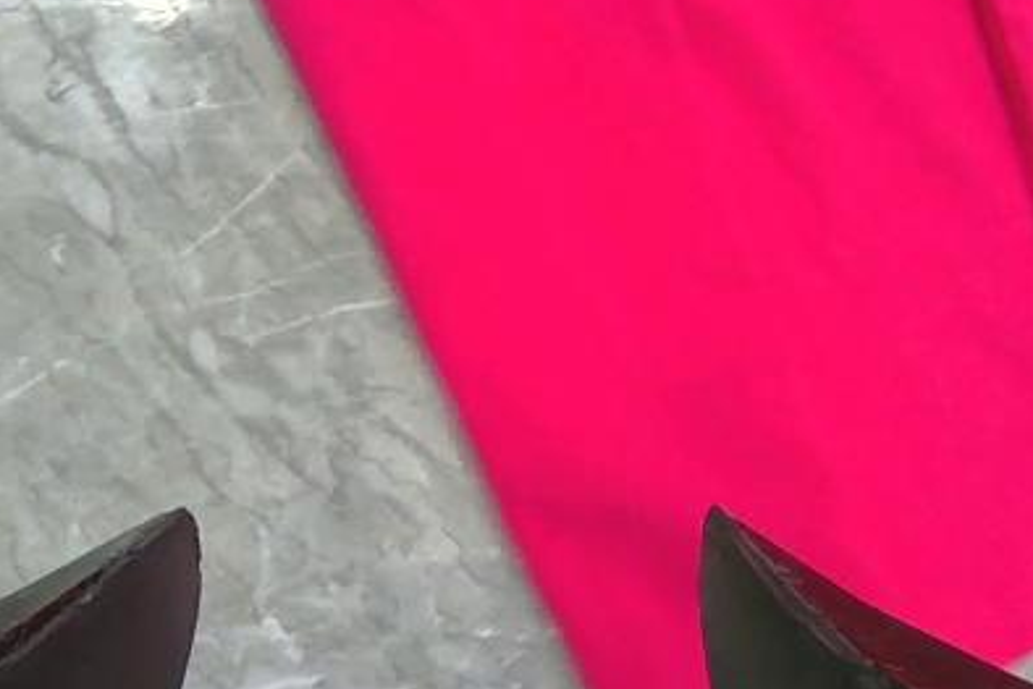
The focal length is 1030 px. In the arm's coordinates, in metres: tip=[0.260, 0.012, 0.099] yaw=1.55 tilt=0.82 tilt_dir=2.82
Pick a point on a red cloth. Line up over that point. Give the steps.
Red cloth: pixel (816, 158)
Spot straight below the gripper: (339, 456)
Gap right in the image ≈ 0.122 m
Gap up in the image ≈ 0.073 m
Image right, in the arm's axes = (cos(yaw), sin(yaw)) = (cos(1.55), sin(1.55)) = (0.021, 1.000)
Image up, in the arm's axes = (-sin(yaw), cos(yaw)) = (-1.000, 0.021)
Move = gap right * image right + gap up * image up = 0.122 * (0.021, 1.000) + 0.073 * (-1.000, 0.021) = (-0.070, 0.124) m
Goal = tip + move = (0.260, 0.012) + (-0.070, 0.124) = (0.190, 0.136) m
Length of the move = sqrt((-0.070)^2 + 0.124^2) = 0.142 m
Lined up to begin with (within 0.02 m)? 0.142 >= 0.02, so no
